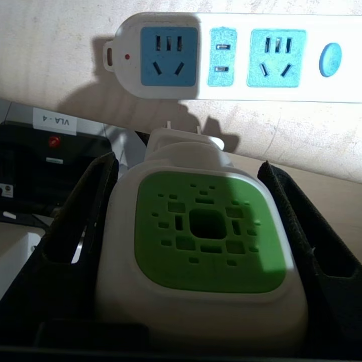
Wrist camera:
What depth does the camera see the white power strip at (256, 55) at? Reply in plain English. 19.5 cm from the camera.
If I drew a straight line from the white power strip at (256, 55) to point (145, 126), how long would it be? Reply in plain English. ~9.3 cm
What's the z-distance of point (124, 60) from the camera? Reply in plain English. Approximately 19.2 cm.
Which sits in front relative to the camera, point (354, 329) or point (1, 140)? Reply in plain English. It looks like point (354, 329) is nearer.
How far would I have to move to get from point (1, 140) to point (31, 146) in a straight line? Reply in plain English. Somewhere around 7.2 cm.
